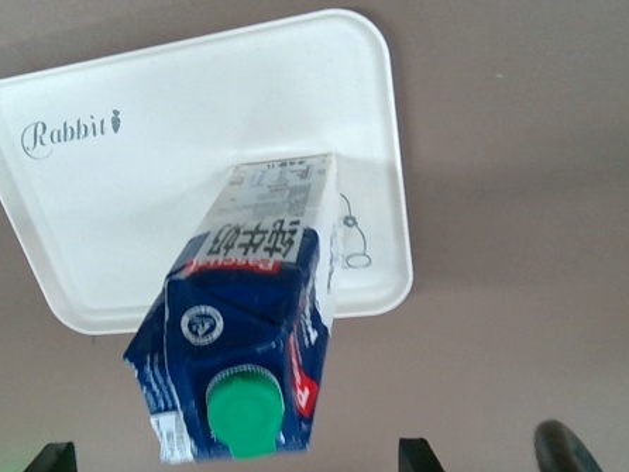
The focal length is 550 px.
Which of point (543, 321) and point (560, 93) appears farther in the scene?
point (543, 321)

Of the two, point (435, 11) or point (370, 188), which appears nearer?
point (435, 11)

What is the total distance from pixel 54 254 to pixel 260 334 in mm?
294

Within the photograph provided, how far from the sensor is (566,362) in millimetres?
437

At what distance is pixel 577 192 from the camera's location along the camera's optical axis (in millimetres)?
375

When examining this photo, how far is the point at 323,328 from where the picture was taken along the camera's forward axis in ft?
0.969

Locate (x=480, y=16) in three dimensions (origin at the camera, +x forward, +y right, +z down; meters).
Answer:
(0.333, 0.097, -0.130)

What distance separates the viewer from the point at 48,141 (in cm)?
38.7

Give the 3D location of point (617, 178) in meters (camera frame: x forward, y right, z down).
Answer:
(0.369, 0.196, -0.037)

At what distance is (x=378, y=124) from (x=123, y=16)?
7.13 inches

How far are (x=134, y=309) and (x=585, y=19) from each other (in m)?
0.381

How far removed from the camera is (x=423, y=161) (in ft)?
1.233

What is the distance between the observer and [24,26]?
0.357 metres

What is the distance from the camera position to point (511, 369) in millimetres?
445

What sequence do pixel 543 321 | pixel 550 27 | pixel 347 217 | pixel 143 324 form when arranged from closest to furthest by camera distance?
pixel 143 324
pixel 550 27
pixel 347 217
pixel 543 321

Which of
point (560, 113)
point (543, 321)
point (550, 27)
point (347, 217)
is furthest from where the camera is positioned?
point (543, 321)

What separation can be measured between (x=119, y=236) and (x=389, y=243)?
20.8 cm

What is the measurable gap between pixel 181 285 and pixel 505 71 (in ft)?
0.794

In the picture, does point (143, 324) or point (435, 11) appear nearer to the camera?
point (143, 324)

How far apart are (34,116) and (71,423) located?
0.315 metres

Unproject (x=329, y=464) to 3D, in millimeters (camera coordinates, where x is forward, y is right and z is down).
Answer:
(517, 14, 219)

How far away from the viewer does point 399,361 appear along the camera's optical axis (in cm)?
45.4

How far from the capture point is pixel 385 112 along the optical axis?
1.169 ft
